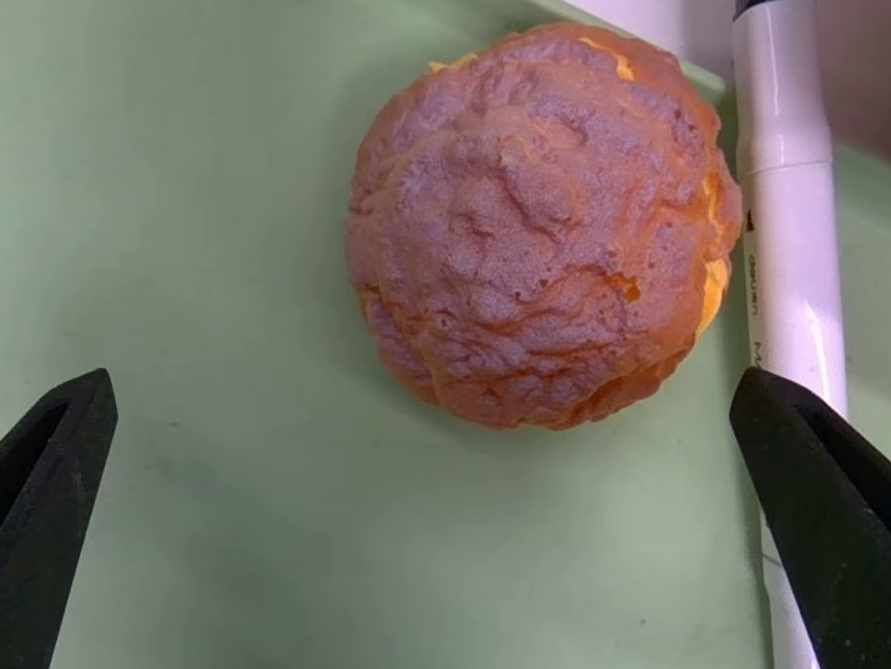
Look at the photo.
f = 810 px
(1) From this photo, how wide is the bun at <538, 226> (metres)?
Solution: 0.066m
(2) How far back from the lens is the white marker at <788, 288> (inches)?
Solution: 6.2in
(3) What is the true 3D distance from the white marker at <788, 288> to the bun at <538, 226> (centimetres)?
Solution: 6.8cm
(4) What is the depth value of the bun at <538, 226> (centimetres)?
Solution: 12.2cm
